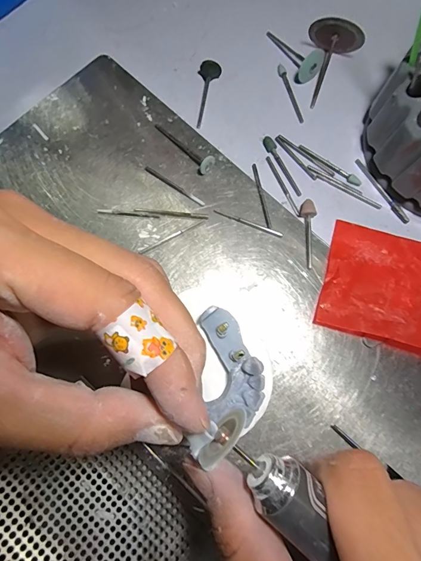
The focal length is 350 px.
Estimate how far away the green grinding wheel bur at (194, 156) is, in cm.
21.4
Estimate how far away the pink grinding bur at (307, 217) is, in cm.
20.6
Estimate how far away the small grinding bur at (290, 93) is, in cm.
23.0
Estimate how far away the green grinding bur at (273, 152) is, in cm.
21.7
